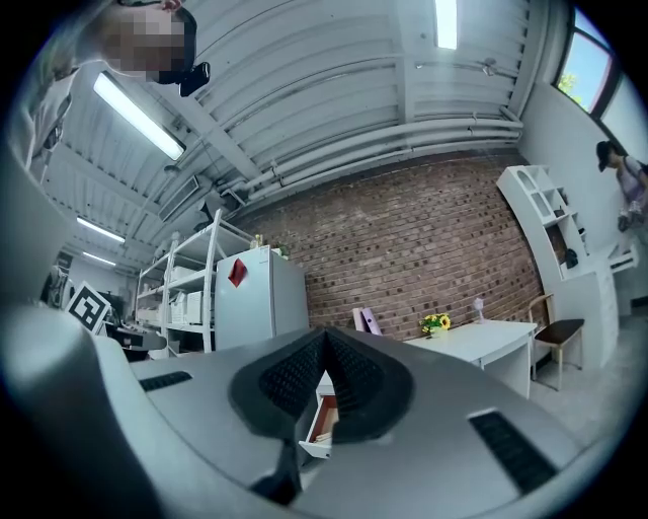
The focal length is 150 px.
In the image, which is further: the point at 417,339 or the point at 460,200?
the point at 460,200

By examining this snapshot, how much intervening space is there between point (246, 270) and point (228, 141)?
5.688 ft

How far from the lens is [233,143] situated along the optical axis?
154.4cm

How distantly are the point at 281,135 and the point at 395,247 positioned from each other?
1904mm

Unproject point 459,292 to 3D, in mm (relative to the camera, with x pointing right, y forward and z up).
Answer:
(1145, 1050, -332)

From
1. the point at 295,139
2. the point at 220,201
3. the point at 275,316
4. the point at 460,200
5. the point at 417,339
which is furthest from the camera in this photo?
the point at 220,201

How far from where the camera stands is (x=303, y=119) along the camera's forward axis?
58.54 inches

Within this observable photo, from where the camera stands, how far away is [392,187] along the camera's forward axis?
160.5 centimetres

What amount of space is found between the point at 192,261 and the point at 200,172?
1.431 meters

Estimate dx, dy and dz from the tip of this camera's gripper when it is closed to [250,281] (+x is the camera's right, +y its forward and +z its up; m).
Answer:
(-0.481, 0.832, -0.127)

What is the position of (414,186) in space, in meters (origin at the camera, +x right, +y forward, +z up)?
(1.012, 1.520, 0.766)

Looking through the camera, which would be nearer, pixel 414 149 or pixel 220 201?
pixel 414 149

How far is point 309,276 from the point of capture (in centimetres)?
155.0

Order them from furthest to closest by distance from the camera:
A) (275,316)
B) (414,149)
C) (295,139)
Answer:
(295,139) → (414,149) → (275,316)

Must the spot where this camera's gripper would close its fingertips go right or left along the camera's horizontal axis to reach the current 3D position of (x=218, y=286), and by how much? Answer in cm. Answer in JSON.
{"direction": "left", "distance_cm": 81.5}

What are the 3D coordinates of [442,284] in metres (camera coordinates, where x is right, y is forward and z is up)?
(1.012, 1.123, -0.264)

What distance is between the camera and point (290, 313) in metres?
1.037

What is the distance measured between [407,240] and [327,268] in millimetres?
817

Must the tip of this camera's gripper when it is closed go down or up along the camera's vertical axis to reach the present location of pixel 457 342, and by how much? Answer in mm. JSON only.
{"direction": "down", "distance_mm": 484}

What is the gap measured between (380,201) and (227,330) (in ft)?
5.989

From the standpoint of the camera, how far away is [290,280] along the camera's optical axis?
45.81 inches

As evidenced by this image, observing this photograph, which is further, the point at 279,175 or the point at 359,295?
the point at 279,175

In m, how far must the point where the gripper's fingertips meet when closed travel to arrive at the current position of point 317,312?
1.382

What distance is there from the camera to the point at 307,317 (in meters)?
1.308

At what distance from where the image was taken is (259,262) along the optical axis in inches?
37.93

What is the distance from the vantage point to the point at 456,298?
41.15 inches

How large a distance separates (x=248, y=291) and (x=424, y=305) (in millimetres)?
1355
